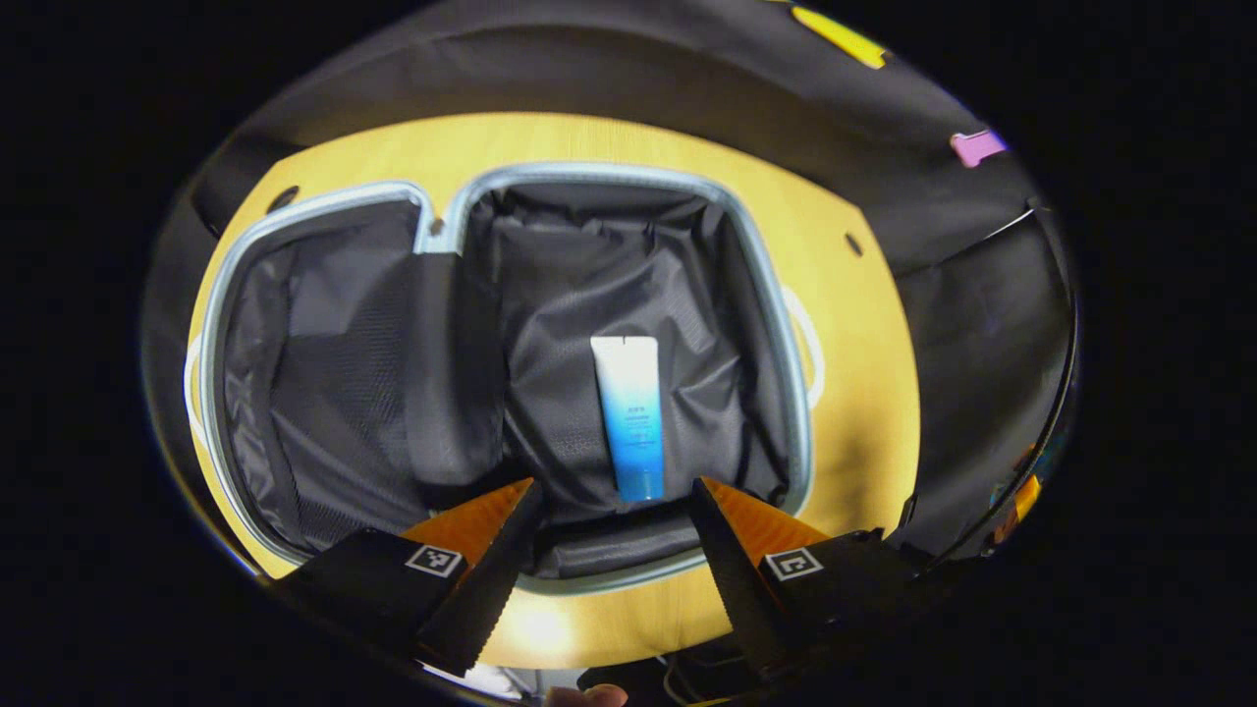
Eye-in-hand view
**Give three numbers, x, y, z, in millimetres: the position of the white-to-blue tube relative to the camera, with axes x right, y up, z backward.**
[2, -45, -201]

